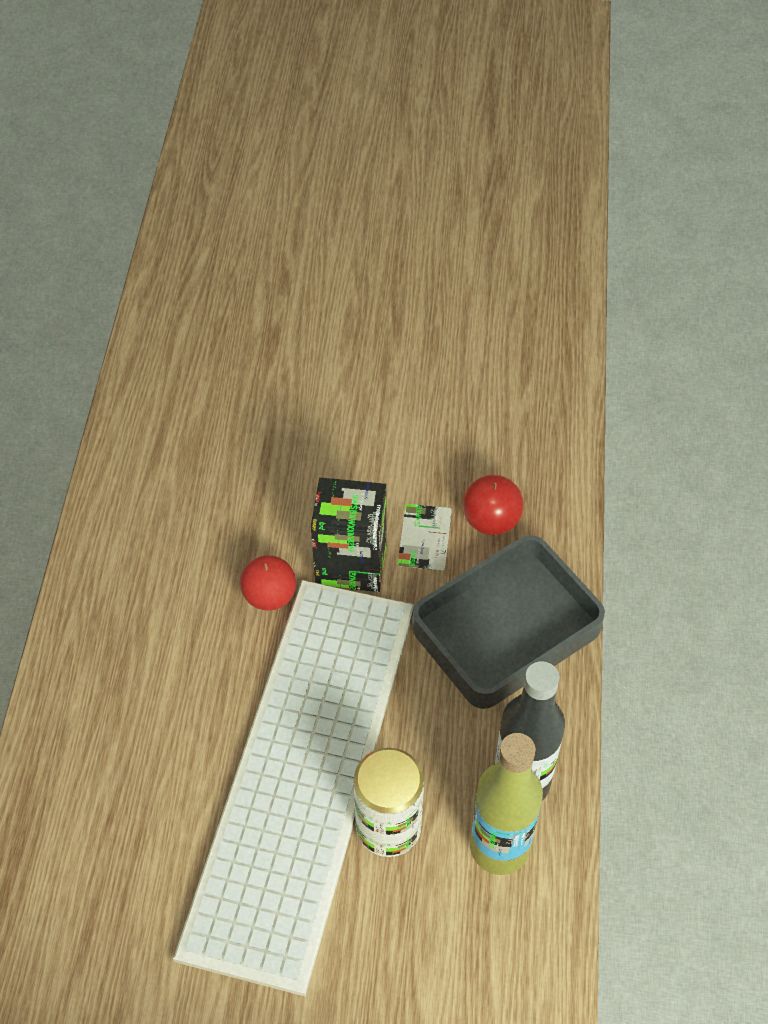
> Planning a pinch grasp on the can at x=388, y=801: how wide is it? Tell me briefly.
Close to 0.06 metres.
> How wide do my fingers need to spread to hold the card at x=424, y=537? Tell me briefly.
Maybe 0.05 metres.
> The card at x=424, y=537 or the bottle at x=507, y=808, which one's closer? Tell me briefly.
Going with the bottle.
> how far is it the can at x=388, y=801 to the keyboard at x=296, y=791
Tell me briefly.
roughly 0.15 metres
